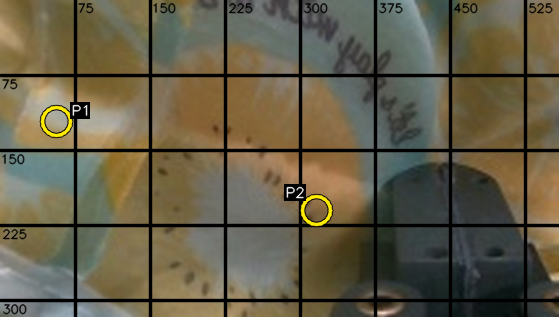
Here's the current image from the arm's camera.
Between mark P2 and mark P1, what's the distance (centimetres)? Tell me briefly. About 5.3 cm, straight-line.
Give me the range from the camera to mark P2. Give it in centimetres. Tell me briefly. It's about 9.6 cm away.
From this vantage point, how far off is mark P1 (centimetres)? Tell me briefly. 11.5 cm or so.
